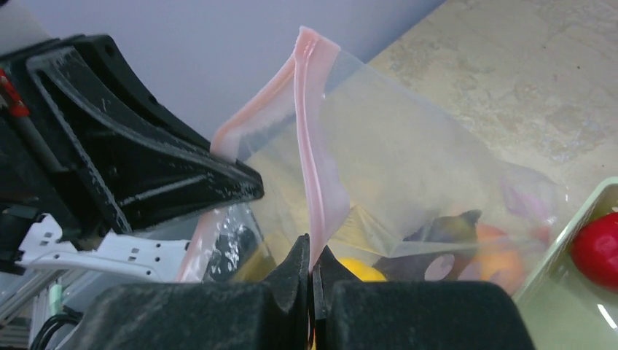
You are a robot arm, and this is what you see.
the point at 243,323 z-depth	3.2 centimetres
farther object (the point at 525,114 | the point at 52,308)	the point at 52,308
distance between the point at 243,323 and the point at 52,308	91.1 centimetres
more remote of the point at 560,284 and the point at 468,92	the point at 468,92
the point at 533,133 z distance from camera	44.0 centimetres
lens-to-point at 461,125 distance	49.2 centimetres
